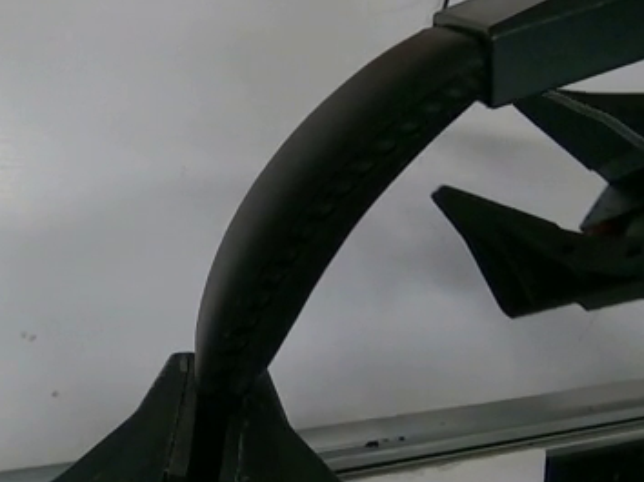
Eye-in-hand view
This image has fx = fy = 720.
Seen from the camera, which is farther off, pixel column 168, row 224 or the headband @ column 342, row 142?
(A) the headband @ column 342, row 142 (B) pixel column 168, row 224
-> (B)
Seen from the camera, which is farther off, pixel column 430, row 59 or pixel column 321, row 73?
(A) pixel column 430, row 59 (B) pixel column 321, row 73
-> (B)
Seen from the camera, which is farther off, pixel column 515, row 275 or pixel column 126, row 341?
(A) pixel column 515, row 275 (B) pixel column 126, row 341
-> (B)
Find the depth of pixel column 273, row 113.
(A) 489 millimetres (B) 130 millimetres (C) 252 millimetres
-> (A)
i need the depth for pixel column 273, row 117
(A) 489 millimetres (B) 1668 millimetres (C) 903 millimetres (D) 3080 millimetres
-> (A)
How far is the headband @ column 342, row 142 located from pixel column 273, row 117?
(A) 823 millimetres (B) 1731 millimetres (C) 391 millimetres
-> (C)
